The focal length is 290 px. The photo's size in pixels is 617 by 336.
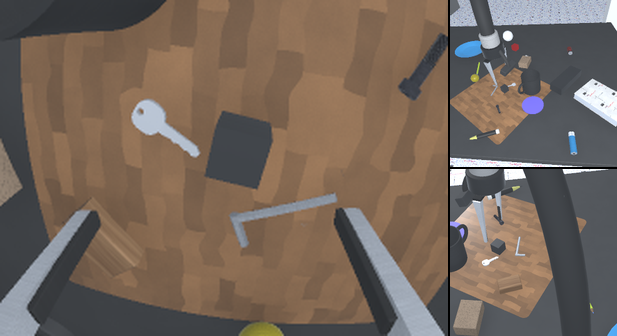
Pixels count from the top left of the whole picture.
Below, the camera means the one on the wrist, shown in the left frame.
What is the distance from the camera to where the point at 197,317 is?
0.769 feet

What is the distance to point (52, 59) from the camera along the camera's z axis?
147mm

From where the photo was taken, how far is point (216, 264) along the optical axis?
0.199 metres

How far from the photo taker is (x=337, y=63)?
13.2 cm

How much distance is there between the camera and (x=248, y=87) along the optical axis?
0.469ft

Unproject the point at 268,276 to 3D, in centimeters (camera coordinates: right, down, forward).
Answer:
(3.1, 7.9, 20.0)

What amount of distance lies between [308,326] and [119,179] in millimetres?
201

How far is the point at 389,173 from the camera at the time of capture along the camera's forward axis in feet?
0.510

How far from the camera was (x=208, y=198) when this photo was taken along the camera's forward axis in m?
0.175

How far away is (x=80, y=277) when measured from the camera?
23.2 cm

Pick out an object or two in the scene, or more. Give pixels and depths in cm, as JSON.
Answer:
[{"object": "bolt", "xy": [424, 68], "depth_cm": 11.7}, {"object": "block", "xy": [239, 150], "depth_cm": 13.0}, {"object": "hex key", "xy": [274, 211], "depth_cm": 16.8}]

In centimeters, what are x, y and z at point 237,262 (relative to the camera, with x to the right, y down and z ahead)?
(0.9, 6.6, 19.7)

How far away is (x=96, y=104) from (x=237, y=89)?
84 millimetres
